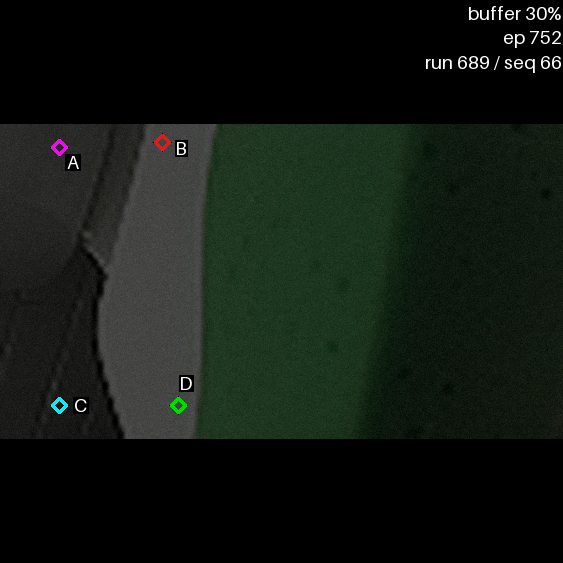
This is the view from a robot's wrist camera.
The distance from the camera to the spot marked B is 12 inches.
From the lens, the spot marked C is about 31 inches away.
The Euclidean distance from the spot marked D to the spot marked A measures 10 inches.
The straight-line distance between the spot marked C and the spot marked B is 25 inches.
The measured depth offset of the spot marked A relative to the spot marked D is 5 inches.
